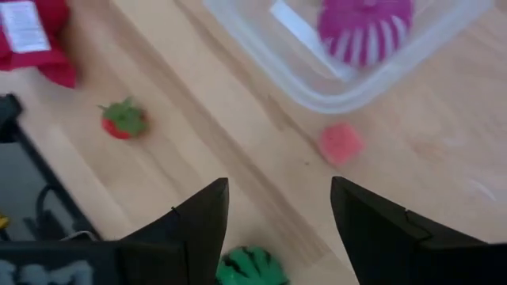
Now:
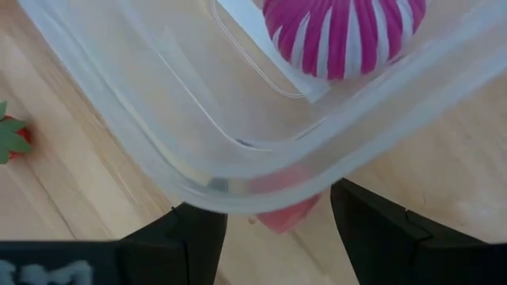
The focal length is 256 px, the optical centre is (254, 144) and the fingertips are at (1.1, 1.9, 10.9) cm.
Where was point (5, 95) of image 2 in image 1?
[126, 93]
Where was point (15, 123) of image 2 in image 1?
[136, 112]
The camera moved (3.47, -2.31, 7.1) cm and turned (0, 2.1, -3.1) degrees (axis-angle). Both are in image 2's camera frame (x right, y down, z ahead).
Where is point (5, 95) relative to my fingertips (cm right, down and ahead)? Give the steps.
In image 1: (126, 93)
Lens distortion: small
With the camera's turn undone = (126, 93) rotated by (0, -2.1, 3.1) degrees = (117, 85)
Shift in x = 117 − 5 = 112 px
Pixels from centre = 117 − 254 = -137 px
Depth = (focal length × move right − pixels from centre × move ahead) ÷ shift = (256 × 3.47 − (-137) × 7.1) ÷ 112 = (888.32 − (-972.7)) ÷ 112 = 1861.02 ÷ 112 = 16.6 cm
Right of the camera ≈ -16.3 cm
Down from the camera ≈ -3.2 cm
From the fingertips = (right, down, depth) − fingertips = (-16.3, -3.2, 16.6) − (1.1, 1.9, 10.9) = (-17.4, -5.1, 5.7) cm
Is that point where the fingertips would close? no
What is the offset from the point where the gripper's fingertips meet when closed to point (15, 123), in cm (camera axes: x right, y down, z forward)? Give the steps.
In image 1: (136, 112)
Lens distortion: small
With the camera's turn undone = (136, 112) rotated by (0, -2.1, 3.1) degrees = (126, 105)
Shift in x = 126 − 15 = 111 px
Pixels from centre = 126 − 254 = -128 px
Depth = (focal length × move right − pixels from centre × move ahead) ÷ shift = (256 × 3.47 − (-128) × 7.1) ÷ 111 = (888.32 − (-908.8)) ÷ 111 = 1797.12 ÷ 111 = 16.2 cm
Right of the camera ≈ -15.3 cm
Down from the camera ≈ -1.3 cm
From the fingertips = (right, down, depth) − fingertips = (-15.3, -1.3, 16.2) − (1.1, 1.9, 10.9) = (-16.4, -3.2, 5.3) cm
Is that point where the fingertips would close? no
